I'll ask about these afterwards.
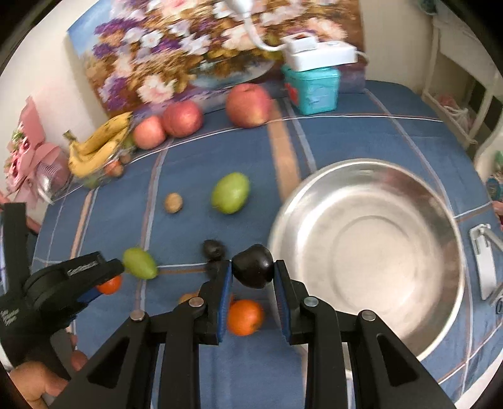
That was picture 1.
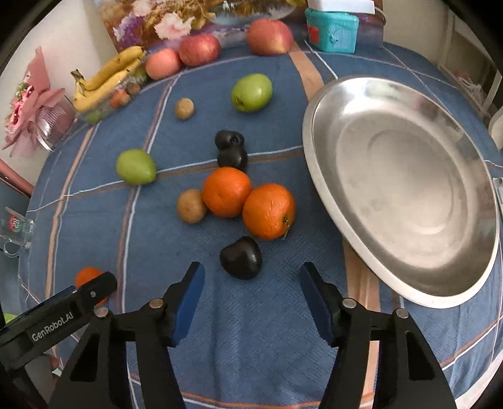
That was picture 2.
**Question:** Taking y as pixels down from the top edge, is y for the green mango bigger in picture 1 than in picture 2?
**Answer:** Yes.

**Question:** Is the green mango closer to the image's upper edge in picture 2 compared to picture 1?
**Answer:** Yes.

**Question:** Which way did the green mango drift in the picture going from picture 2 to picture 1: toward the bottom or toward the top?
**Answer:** Toward the bottom.

